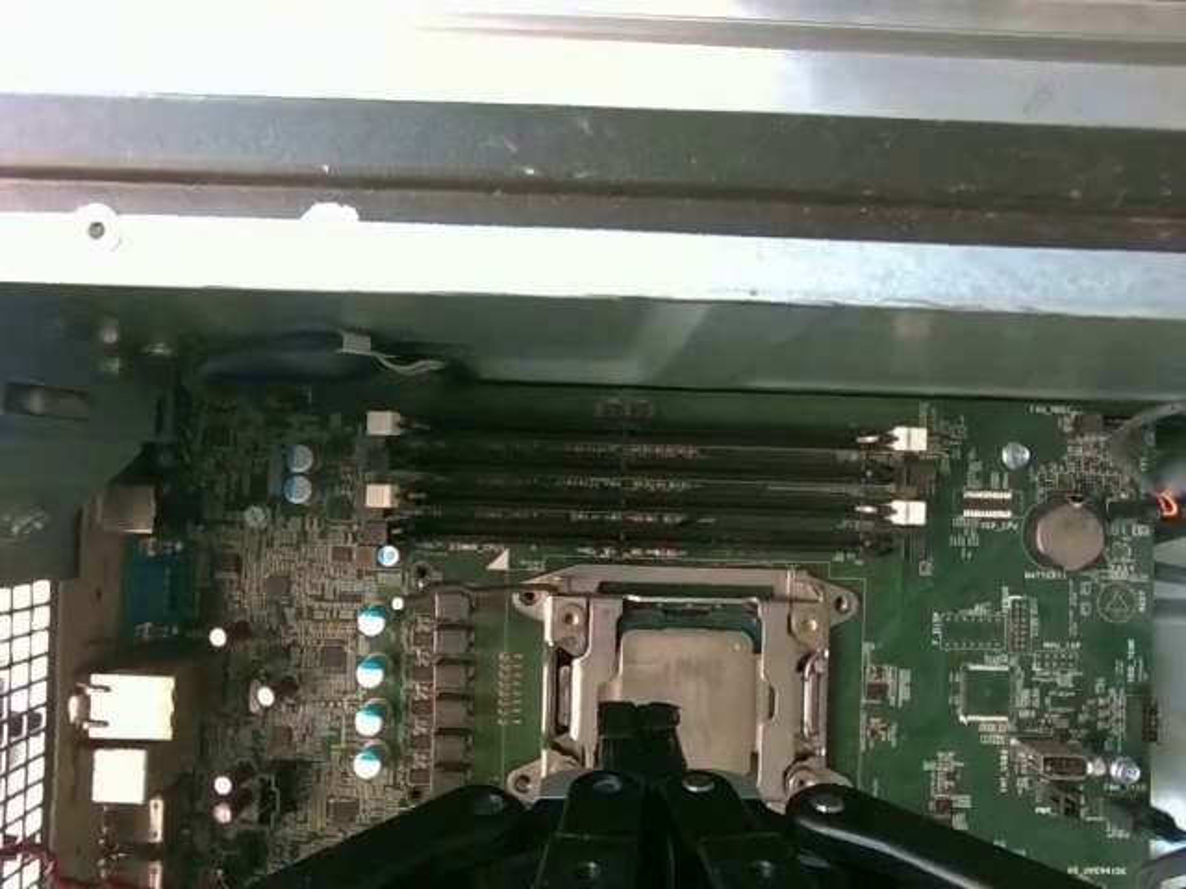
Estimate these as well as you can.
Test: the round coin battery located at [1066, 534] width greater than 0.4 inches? Yes
